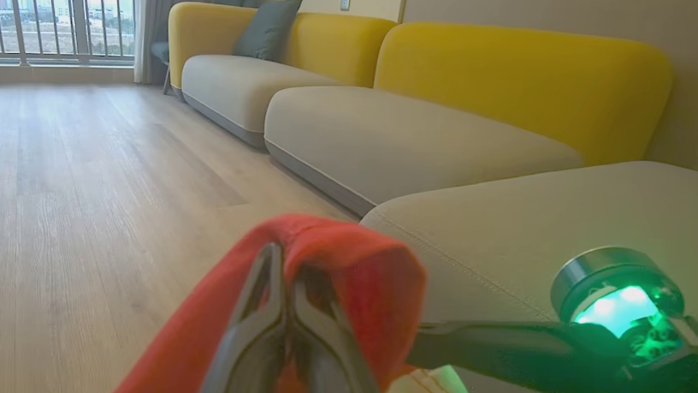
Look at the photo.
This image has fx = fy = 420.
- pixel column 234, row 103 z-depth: 2061mm
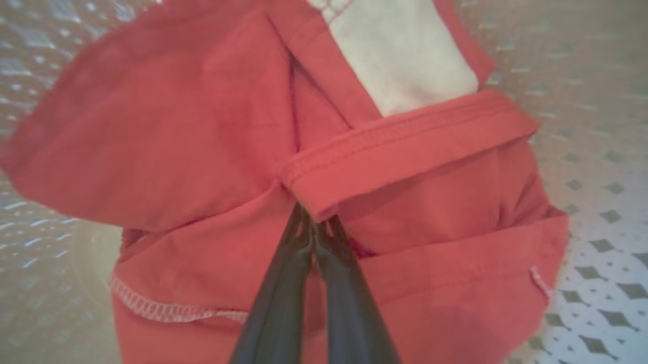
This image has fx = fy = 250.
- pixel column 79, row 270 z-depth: 143mm
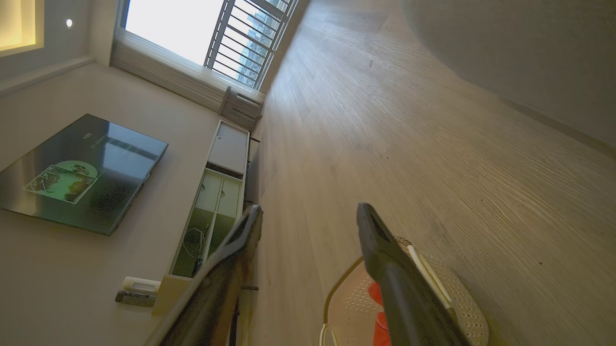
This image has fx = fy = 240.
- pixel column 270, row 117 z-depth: 2794mm
